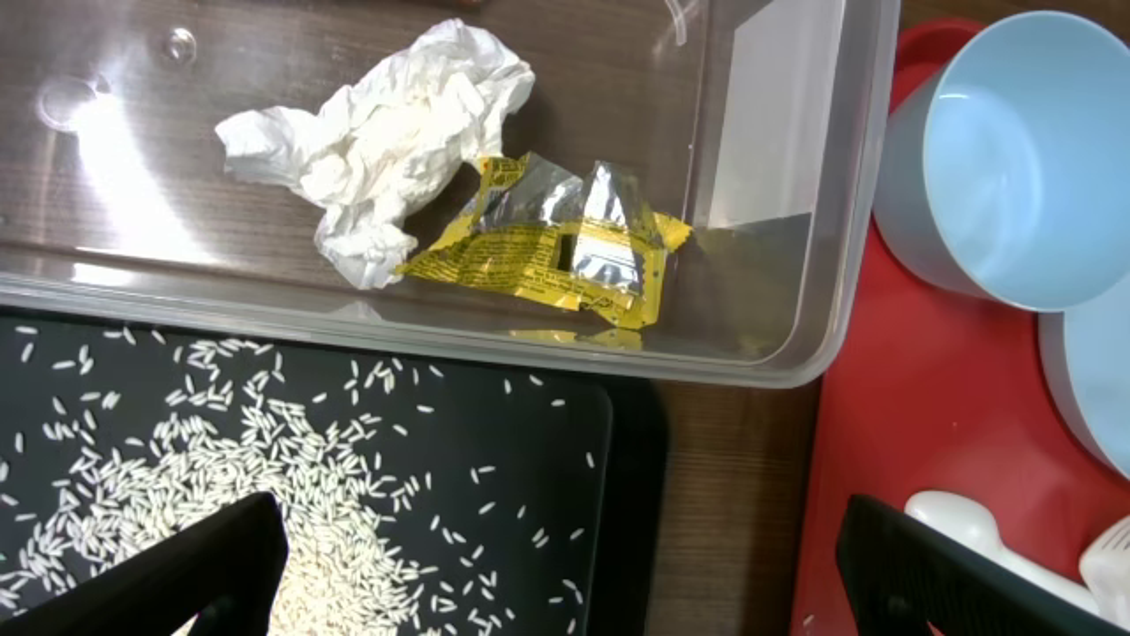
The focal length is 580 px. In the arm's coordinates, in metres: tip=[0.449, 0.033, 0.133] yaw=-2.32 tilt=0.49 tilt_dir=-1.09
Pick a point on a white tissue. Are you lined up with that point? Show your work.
White tissue: at (366, 158)
Spot straight below the gripper: (502, 405)
Offset right in the picture ≈ -0.049 m
Offset up in the picture ≈ 0.088 m
Picture right, in the arm's axes = (cos(yaw), sin(yaw)) = (cos(-2.32), sin(-2.32)) = (-0.681, -0.732)
Picture up, in the arm's axes = (-sin(yaw), cos(yaw)) = (0.732, -0.681)
Move = offset right × picture right + offset up × picture up = -0.049 × (-0.681, -0.732) + 0.088 × (0.732, -0.681) = (0.098, -0.024) m
Goal = tip + move = (0.449, 0.033) + (0.098, -0.024) = (0.547, 0.009) m
Distance to move = √(0.098² + (-0.024)²) = 0.101 m
Lined up (within 0.02 m)? 0.101 ≥ 0.02, so no
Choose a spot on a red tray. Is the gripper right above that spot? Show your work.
Red tray: at (940, 417)
Spot straight below the gripper: (502, 405)
Offset right in the picture ≈ 0.212 m
Offset up in the picture ≈ -0.011 m
Picture right, in the arm's axes = (cos(yaw), sin(yaw)) = (cos(-2.32), sin(-2.32)) = (-0.681, -0.732)
Picture up, in the arm's axes = (-sin(yaw), cos(yaw)) = (0.732, -0.681)
Move = offset right × picture right + offset up × picture up = 0.212 × (-0.681, -0.732) + (-0.011) × (0.732, -0.681) = (-0.152, -0.148) m
Goal = tip + move = (0.449, 0.033) + (-0.152, -0.148) = (0.297, -0.115) m
Distance to move = √((-0.152)² + (-0.148)²) = 0.212 m
Lined up (within 0.02 m)? 0.212 ≥ 0.02, so no
